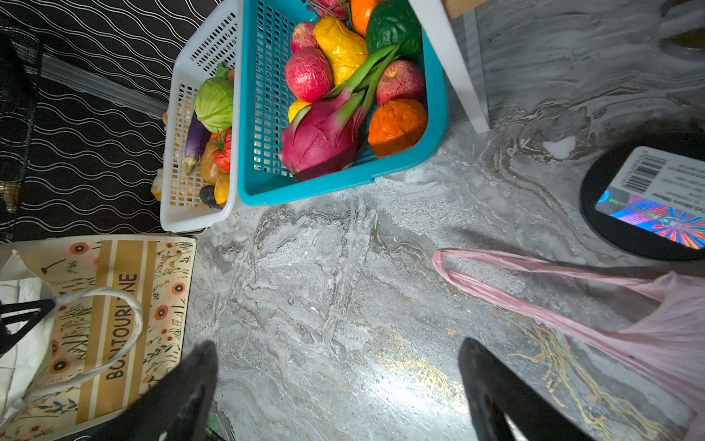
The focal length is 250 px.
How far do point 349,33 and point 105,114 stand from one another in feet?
2.35

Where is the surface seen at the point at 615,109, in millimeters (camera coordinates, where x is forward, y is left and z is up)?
(196, -220, 78)

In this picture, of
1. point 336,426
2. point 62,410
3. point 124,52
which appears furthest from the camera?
point 124,52

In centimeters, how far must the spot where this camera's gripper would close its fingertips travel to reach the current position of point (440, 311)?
20.2

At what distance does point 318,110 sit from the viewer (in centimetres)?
28.3

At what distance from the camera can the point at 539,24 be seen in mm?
232

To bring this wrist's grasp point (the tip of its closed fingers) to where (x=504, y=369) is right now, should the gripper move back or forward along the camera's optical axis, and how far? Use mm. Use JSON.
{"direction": "back", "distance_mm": 20}

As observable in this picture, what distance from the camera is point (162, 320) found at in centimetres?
57.5

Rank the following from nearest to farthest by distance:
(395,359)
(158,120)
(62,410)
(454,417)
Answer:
1. (454,417)
2. (395,359)
3. (62,410)
4. (158,120)

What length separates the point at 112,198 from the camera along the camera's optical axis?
637 millimetres

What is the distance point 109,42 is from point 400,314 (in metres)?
0.77

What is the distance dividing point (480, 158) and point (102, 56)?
810 mm

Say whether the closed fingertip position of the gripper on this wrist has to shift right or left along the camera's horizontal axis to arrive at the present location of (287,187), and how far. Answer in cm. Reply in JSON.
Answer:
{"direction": "left", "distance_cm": 5.5}

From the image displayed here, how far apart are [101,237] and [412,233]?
0.59m

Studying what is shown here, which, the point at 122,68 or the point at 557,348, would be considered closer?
the point at 557,348

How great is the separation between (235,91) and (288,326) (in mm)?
338

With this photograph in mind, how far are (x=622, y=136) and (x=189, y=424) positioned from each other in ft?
1.04

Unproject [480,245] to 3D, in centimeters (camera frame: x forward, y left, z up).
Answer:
(24.4, -14.0, -2.9)

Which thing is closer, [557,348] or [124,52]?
[557,348]

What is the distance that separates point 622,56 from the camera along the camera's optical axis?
0.20m

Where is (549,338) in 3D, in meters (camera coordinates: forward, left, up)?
(0.206, -0.176, -0.098)

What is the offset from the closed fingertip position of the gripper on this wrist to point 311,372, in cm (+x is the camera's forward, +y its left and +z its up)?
(25.8, 3.9, -16.3)

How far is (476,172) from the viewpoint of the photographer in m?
0.25

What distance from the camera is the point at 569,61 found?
21.6cm

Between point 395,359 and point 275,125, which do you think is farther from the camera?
point 275,125

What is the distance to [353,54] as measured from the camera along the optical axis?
0.991ft

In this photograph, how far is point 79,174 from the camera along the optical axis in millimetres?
592
